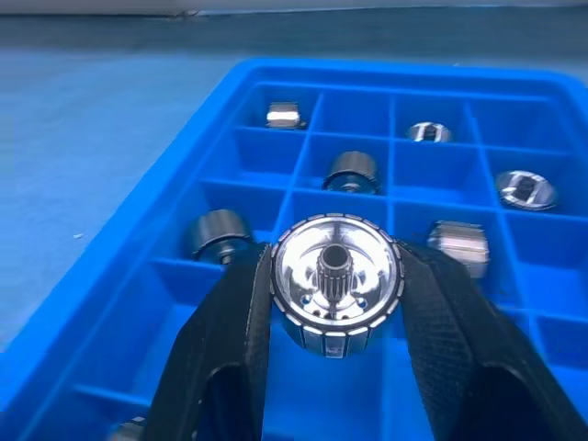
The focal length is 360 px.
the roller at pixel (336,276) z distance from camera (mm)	93
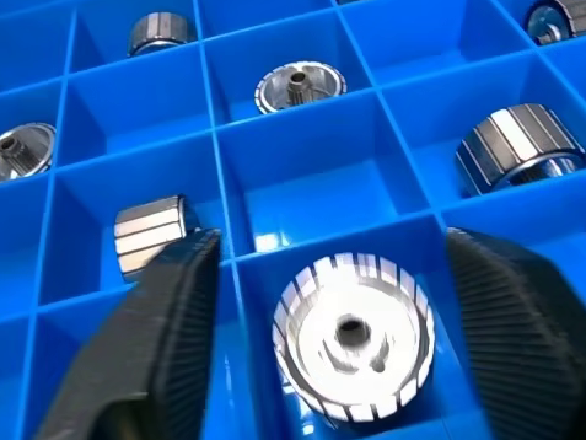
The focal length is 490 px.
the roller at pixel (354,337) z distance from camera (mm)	121
